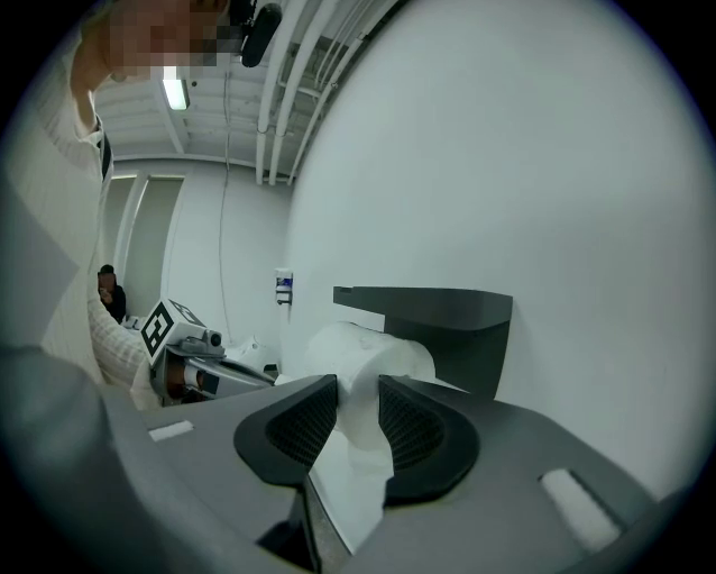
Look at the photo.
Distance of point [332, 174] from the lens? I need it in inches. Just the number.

23.3

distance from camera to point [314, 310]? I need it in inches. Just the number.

23.6

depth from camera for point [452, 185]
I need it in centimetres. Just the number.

16.6

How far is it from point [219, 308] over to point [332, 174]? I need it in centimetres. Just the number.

196.0

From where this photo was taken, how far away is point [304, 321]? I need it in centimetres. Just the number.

72.8

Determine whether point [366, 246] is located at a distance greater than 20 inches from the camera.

Nope.

